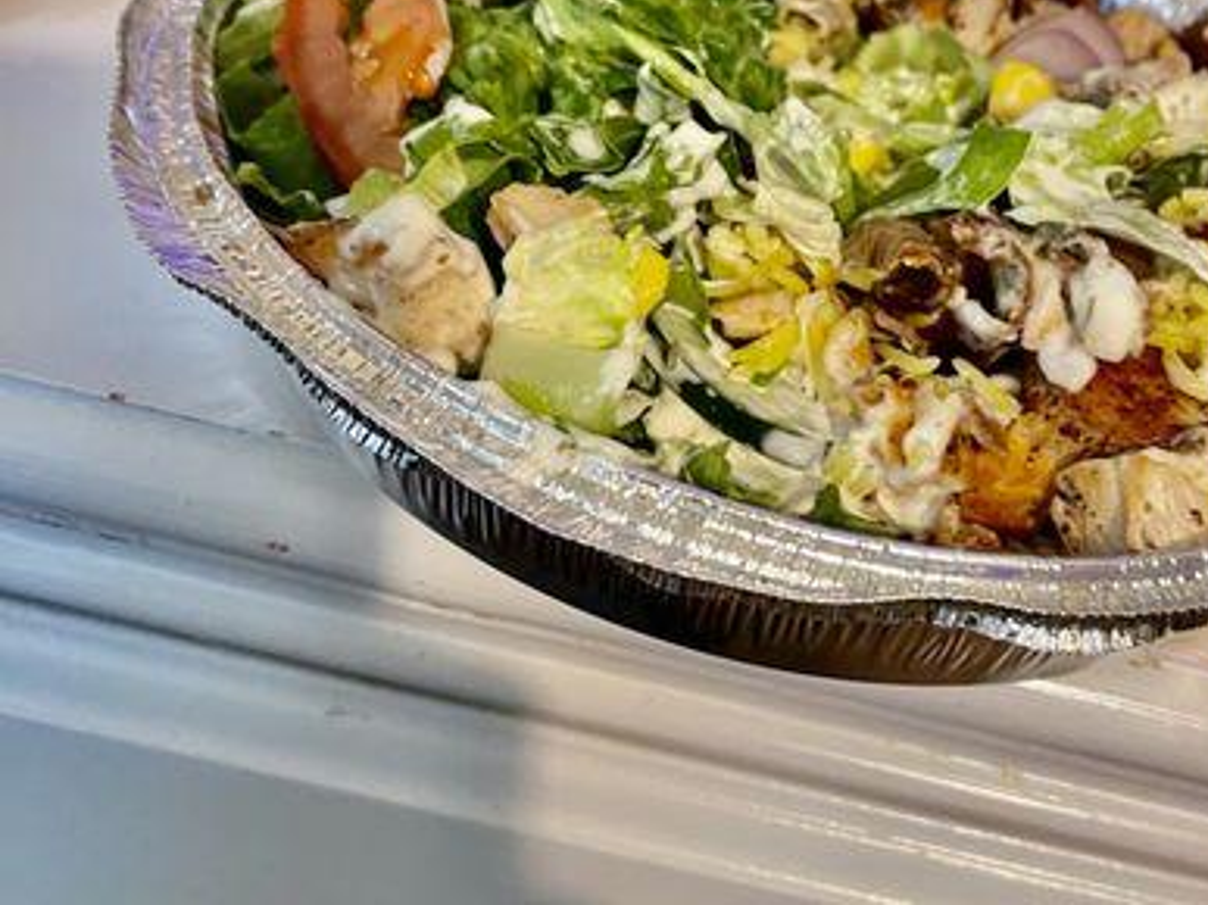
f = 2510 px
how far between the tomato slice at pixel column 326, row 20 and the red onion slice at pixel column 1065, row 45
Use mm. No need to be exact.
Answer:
141 millimetres
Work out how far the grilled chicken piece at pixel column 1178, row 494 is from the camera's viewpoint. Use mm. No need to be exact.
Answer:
390 millimetres
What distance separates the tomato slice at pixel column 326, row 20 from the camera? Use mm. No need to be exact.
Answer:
426 millimetres
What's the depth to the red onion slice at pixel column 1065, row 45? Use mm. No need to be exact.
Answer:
476 millimetres
